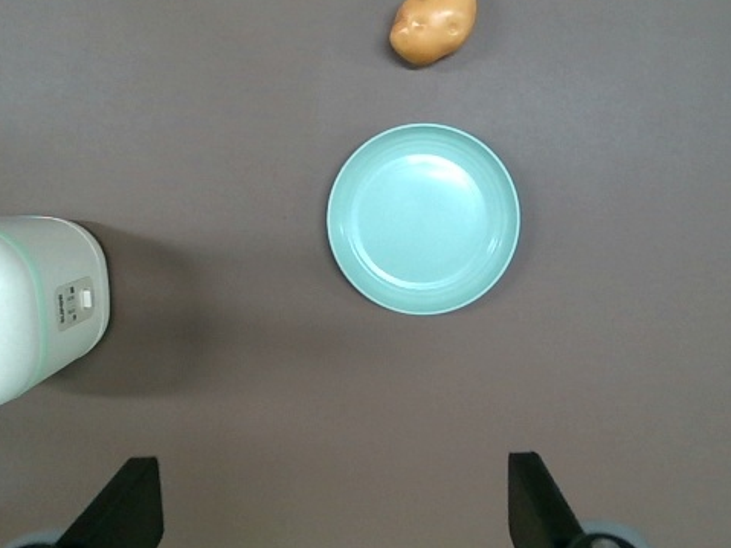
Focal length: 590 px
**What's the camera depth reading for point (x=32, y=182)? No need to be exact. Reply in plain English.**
It's 652 millimeters away.

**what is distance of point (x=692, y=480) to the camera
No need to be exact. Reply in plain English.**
Close to 657 millimeters.

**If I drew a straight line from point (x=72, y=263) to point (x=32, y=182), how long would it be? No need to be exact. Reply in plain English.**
It comes to 143 millimeters.

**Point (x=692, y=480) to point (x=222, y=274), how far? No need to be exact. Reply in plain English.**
~573 millimeters

